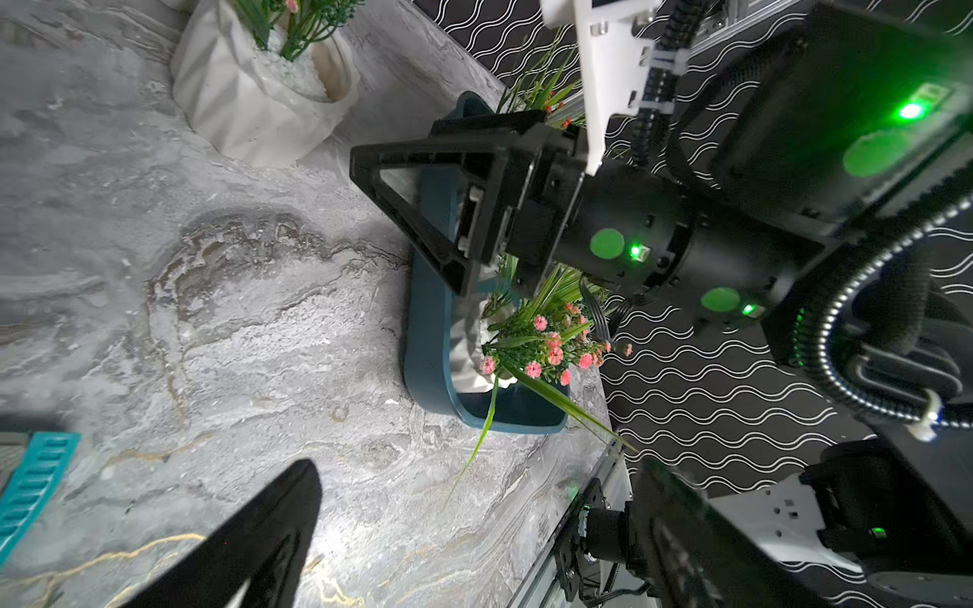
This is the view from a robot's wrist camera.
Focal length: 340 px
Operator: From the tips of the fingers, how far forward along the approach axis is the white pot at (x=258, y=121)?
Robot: 181mm
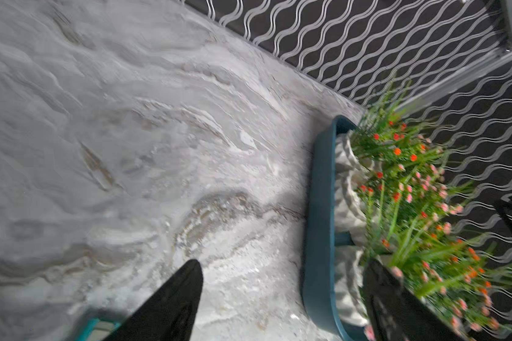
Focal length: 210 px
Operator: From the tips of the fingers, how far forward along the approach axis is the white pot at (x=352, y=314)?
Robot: 82mm
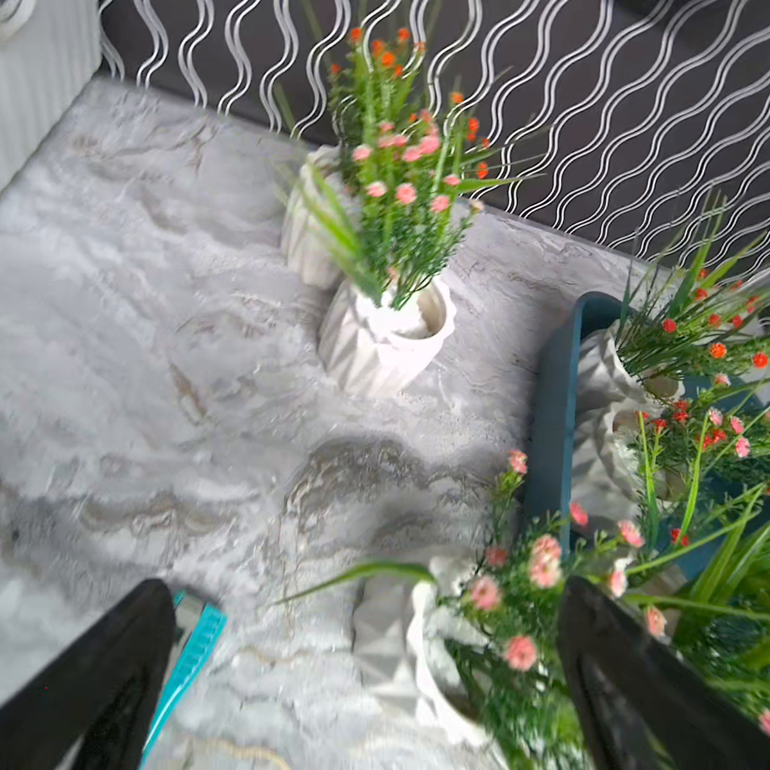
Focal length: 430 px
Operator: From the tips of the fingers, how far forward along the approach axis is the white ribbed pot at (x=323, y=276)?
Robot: 320mm
